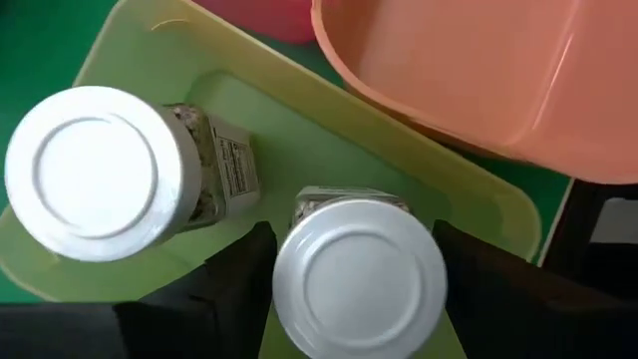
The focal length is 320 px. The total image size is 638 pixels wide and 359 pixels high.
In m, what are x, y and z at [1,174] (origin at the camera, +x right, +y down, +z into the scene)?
(-0.195, -0.005, 0.195)

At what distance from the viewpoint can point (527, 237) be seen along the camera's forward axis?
0.441 ft

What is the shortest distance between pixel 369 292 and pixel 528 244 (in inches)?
3.66

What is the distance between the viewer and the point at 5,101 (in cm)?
19.0

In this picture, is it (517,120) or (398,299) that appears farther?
(517,120)

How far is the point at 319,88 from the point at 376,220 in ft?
0.257

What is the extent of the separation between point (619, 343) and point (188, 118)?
0.111 m

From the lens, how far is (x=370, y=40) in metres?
0.184

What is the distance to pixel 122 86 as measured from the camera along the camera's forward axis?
0.465 ft

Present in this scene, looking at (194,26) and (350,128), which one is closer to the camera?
(194,26)

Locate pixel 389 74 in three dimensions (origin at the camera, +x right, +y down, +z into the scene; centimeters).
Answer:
(3.9, -6.2, 18.5)

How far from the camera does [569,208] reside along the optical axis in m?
0.190

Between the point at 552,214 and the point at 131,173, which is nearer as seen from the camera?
the point at 131,173

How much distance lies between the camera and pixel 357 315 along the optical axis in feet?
0.253

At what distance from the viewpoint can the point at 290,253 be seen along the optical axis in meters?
0.079

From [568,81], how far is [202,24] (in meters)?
0.194

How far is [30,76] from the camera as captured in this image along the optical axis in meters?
0.189

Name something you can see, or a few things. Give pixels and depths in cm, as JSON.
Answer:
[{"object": "white-lidded jar", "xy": [359, 282], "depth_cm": 7.8}, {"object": "lid", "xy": [284, 250], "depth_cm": 8.0}]
